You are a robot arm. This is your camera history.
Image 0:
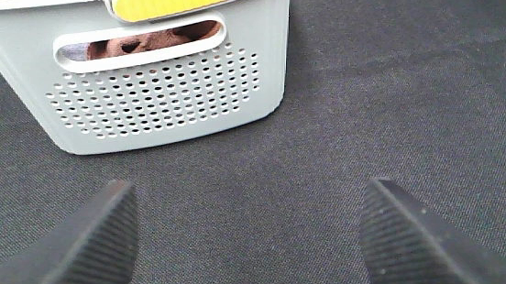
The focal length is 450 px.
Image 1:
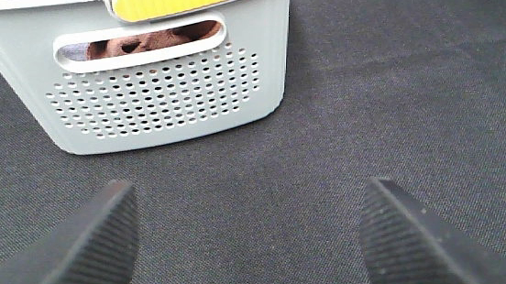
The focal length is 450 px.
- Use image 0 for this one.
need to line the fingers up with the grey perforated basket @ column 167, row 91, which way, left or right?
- left
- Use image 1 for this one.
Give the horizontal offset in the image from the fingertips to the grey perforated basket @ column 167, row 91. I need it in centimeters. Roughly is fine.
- 6 centimeters left
